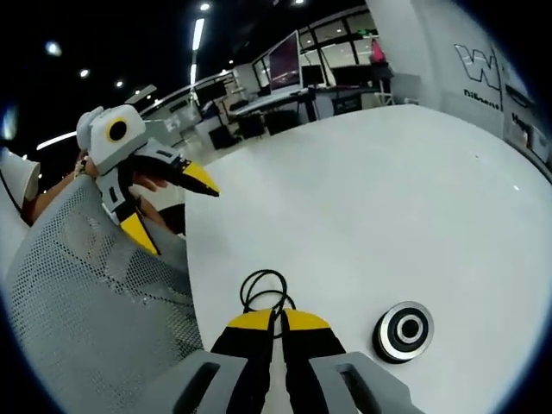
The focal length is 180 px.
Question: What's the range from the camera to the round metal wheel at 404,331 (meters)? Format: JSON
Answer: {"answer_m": 0.077}

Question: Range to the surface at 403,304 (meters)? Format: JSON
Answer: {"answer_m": 0.092}

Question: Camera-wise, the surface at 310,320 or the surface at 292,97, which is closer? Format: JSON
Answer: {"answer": "surface at 310,320"}

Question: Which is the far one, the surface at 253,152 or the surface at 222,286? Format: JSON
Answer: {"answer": "surface at 253,152"}

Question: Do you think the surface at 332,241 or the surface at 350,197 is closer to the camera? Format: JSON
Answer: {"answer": "surface at 332,241"}

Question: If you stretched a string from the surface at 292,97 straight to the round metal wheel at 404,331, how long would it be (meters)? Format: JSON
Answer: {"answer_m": 0.631}

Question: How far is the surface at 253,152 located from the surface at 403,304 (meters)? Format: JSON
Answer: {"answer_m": 0.434}

